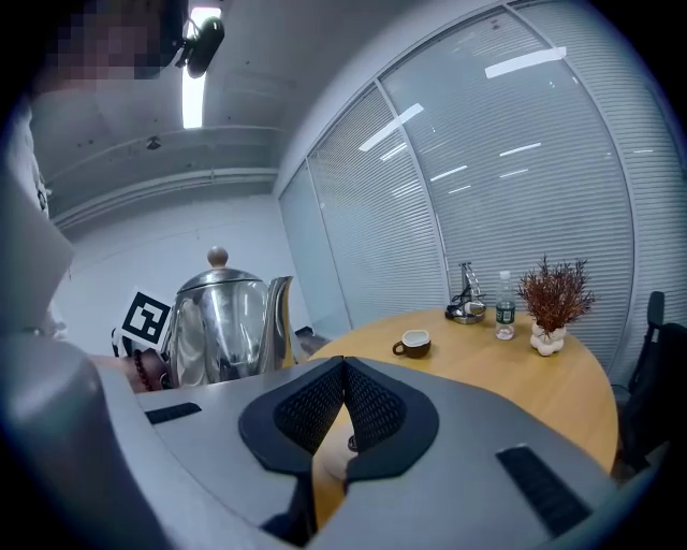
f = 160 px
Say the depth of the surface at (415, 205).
90.6 centimeters
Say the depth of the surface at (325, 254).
177.6 centimeters
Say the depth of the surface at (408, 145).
80.3 centimeters
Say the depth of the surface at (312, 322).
256.9 centimeters
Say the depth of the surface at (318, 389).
7.7 centimeters
